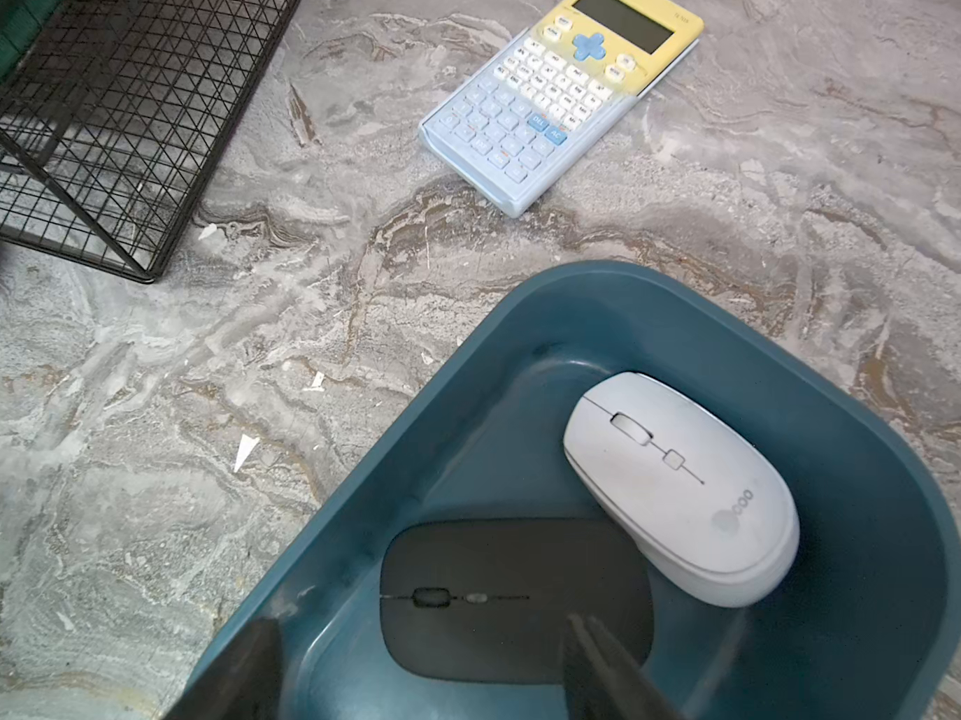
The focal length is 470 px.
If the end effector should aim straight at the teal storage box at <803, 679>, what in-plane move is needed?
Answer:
right: 5.2 inches / down: 2.9 inches
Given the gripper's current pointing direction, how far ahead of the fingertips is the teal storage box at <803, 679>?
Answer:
approximately 1.6 inches
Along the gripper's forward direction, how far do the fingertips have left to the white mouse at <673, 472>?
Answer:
approximately 3.7 inches
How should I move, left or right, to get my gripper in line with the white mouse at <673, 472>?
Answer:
right
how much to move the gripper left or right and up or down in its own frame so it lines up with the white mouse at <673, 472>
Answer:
right: 4.0 inches / down: 1.2 inches
